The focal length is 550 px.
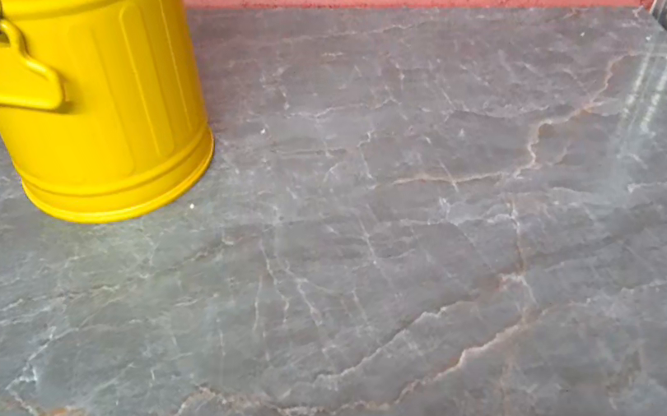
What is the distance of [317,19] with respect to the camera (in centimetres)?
40.4

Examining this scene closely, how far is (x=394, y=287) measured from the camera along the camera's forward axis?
0.24 metres

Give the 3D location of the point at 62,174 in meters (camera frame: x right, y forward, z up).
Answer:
(-0.114, 0.248, 0.014)

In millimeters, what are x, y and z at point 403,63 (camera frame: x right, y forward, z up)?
(48, 364, 91)

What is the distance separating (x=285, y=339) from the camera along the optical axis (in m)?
0.23

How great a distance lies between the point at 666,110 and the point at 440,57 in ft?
0.48

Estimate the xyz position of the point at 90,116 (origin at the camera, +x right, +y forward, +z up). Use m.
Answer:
(-0.096, 0.230, 0.035)

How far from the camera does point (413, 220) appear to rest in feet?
0.88

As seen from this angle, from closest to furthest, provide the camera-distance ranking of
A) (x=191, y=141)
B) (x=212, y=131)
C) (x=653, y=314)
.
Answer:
1. (x=653, y=314)
2. (x=191, y=141)
3. (x=212, y=131)

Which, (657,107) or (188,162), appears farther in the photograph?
(657,107)

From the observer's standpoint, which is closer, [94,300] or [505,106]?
[94,300]

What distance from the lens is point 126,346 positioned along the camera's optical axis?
225mm

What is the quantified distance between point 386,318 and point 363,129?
4.78 inches

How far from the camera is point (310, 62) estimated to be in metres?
0.36

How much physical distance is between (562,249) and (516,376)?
0.07 m

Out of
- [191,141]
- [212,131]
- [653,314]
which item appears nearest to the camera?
[653,314]

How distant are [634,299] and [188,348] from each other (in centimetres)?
18.7

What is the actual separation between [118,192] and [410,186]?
0.14 metres

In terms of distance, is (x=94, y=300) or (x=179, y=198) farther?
(x=179, y=198)

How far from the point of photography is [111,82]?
0.23m

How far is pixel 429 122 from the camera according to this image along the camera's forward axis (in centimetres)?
31.9

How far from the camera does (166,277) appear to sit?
0.25 metres

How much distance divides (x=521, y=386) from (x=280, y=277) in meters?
0.11
